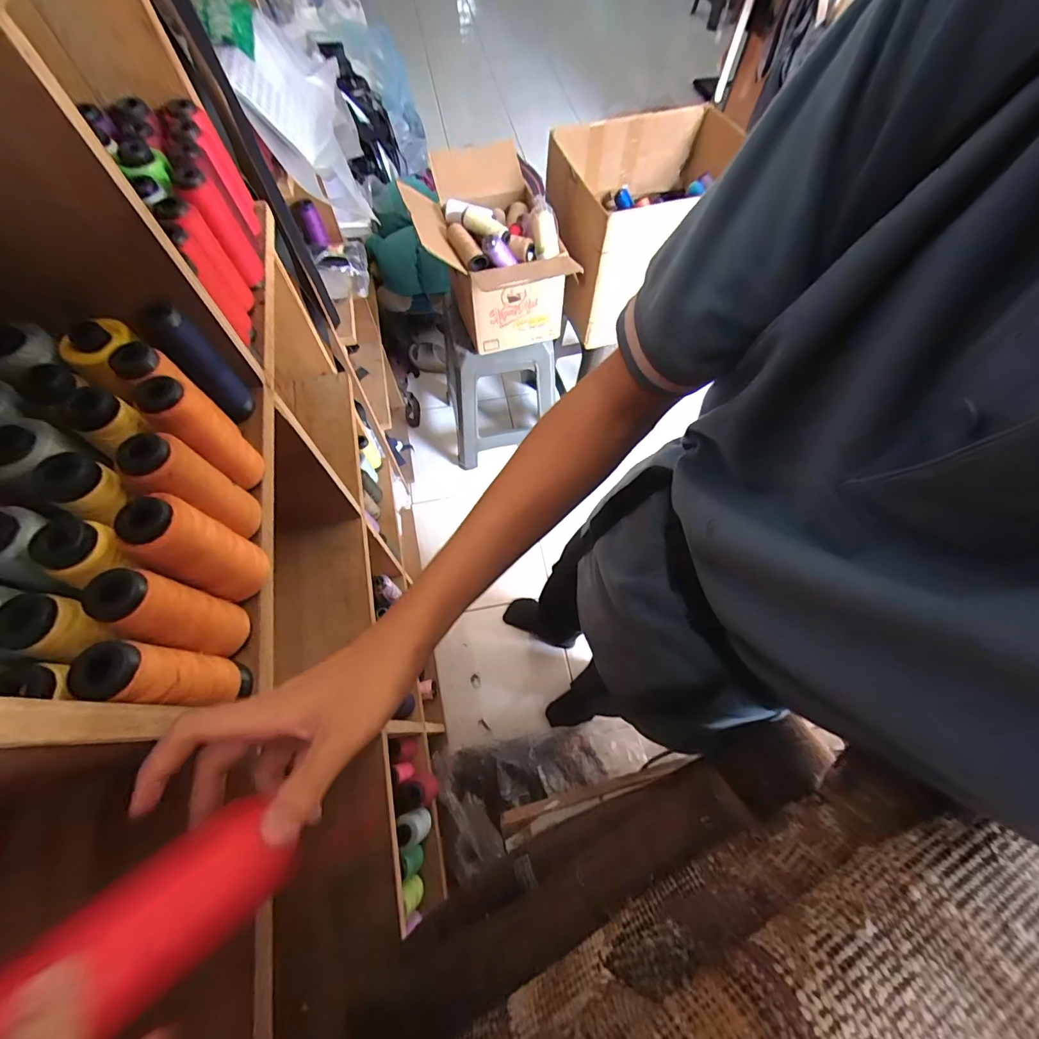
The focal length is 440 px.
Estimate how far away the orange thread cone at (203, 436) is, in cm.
35.8
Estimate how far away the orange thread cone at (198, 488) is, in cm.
33.5
